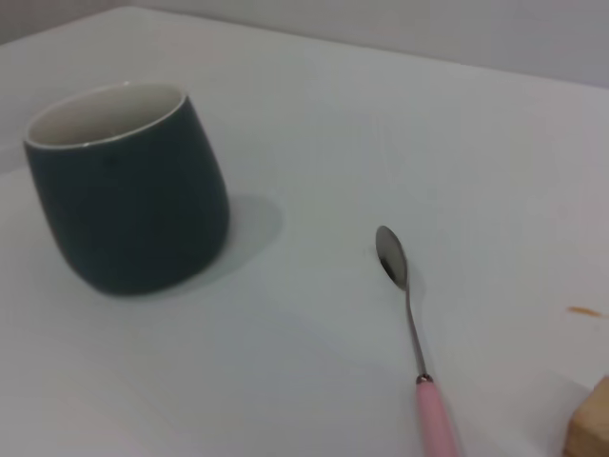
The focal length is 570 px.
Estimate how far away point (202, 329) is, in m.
0.278
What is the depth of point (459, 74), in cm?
47.6
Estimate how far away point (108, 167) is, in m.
0.262
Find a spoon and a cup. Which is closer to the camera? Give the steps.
Spoon: pixel (439, 438), depth ≈ 20.9 cm
Cup: pixel (129, 183), depth ≈ 26.8 cm
Comparison: 20.9 < 26.8
Answer: spoon
